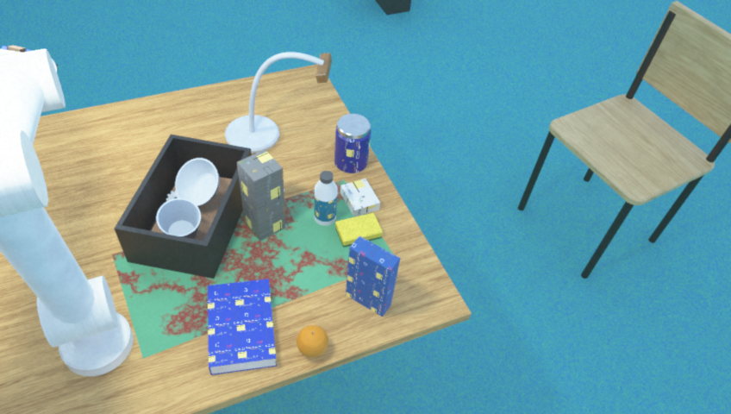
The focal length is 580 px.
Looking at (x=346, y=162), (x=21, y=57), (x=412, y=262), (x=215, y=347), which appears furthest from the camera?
(x=346, y=162)

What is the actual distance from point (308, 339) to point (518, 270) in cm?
129.3

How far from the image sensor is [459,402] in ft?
6.159

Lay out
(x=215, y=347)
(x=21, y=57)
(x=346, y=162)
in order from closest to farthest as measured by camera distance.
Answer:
(x=21, y=57) → (x=215, y=347) → (x=346, y=162)

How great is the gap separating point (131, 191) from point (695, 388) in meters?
1.884

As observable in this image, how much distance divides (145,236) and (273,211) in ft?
0.912

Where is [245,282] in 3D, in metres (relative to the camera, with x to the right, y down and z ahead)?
(-0.257, 0.161, 1.251)

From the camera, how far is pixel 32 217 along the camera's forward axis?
77.3cm

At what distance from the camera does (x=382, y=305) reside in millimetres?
1230

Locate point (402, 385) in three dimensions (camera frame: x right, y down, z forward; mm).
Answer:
(122, 579, 1901)

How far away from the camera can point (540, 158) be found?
221.7 cm

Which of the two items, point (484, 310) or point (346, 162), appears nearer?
point (346, 162)

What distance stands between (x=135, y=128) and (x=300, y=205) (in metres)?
0.528

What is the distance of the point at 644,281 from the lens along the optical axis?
7.371 feet

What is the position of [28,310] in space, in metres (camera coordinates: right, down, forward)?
(-0.699, 0.213, 1.211)

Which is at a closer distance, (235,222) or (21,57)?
(21,57)

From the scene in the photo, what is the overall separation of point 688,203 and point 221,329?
2192mm

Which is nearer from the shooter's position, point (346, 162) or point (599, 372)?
point (346, 162)

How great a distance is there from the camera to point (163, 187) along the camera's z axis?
1.398 m

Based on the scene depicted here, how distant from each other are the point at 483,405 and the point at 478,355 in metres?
0.174

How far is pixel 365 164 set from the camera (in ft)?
5.016

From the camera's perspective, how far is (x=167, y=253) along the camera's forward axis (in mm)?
1248

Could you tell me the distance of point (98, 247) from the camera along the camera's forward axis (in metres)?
1.326
